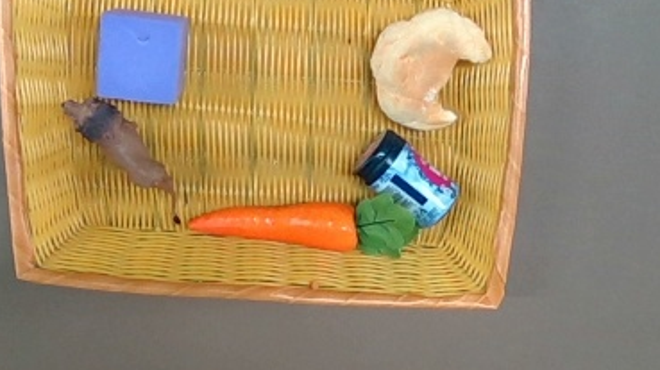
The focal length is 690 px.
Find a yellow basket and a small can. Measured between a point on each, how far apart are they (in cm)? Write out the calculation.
Yellow basket: pixel (285, 2), depth ≈ 56.6 cm
Small can: pixel (389, 167), depth ≈ 55.4 cm
Difference in the image plane ≈ 15.9 cm
Depth difference = 56.6 - 55.4 = 1.2 cm
Total distance = sqrt(difference in the image plane^2 + depth difference^2) = sqrt(15.9^2 + 1.2^2) = 15.9 cm
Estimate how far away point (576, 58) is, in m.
0.58
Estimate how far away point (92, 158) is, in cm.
58.3
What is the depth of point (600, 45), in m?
0.58
